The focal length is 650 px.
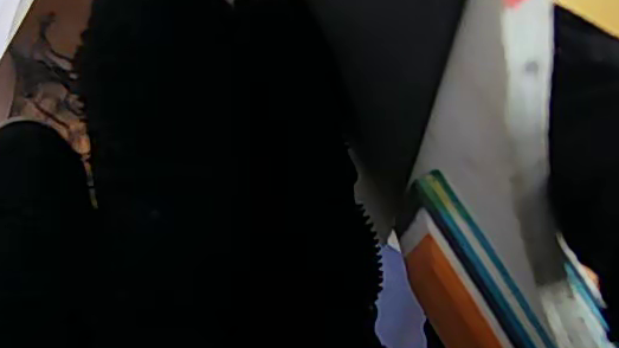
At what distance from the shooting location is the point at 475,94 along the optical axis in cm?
7.4

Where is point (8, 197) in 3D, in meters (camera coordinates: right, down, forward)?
(-0.042, 0.003, 0.092)

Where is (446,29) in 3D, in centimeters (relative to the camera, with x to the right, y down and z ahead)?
(1.6, -1.6, 7.3)

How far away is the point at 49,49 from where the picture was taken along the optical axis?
0.492m

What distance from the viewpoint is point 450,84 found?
0.253 ft

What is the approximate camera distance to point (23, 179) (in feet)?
0.305

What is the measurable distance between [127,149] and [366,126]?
0.118ft

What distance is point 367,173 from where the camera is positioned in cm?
10.7

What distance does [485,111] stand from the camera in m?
0.074

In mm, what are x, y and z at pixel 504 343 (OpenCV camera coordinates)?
(27, 23, 89)

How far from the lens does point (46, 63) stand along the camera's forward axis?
49.2 centimetres

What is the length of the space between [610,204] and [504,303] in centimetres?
2.4

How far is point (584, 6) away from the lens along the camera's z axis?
20.39 inches

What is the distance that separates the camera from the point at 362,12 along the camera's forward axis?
8.8 centimetres
